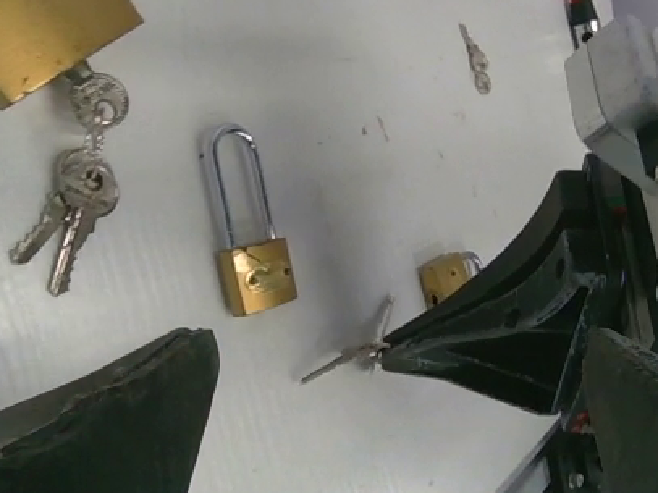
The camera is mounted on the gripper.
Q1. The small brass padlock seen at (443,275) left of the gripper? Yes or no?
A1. no

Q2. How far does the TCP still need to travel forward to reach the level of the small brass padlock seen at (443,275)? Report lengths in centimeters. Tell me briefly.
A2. Roughly 13.9 cm.

